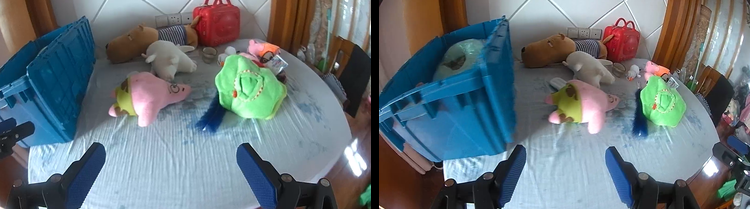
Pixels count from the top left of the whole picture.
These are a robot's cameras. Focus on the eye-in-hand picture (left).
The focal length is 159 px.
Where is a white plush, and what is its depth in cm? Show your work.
Location: (169, 57)
Opposite edges: (151, 66), (194, 48)
Span in the image = √((194 - 151)² + (66 - 48)²) = 47 px
Physical span ≈ 20.9 cm
Depth = focal length · physical span / span in the image = 159 · 20.9 / 47 = 70.7 cm
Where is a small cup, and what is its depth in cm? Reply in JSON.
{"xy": [210, 53], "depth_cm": 75.5}
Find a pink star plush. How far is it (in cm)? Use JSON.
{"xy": [148, 93], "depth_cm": 46.8}
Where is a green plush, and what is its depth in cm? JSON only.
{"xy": [248, 86], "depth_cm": 44.0}
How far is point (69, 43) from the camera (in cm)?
45.6
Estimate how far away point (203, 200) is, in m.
0.314
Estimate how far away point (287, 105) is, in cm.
49.2
